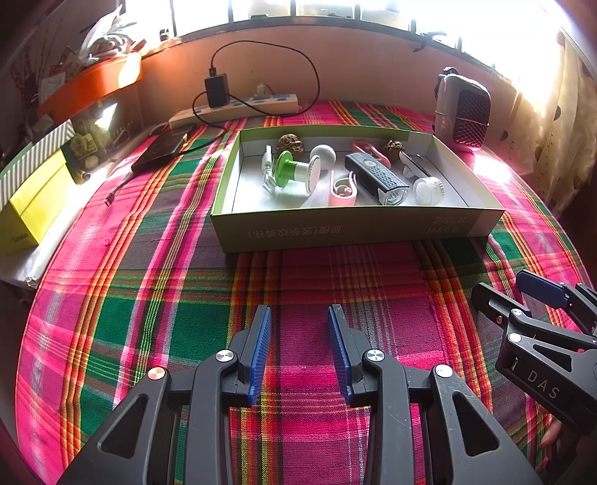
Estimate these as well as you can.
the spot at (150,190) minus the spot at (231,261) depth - 6.6cm
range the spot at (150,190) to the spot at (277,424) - 26.1cm
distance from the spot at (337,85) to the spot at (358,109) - 9.4cm
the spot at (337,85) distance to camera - 42.3cm
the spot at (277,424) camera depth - 9.0cm
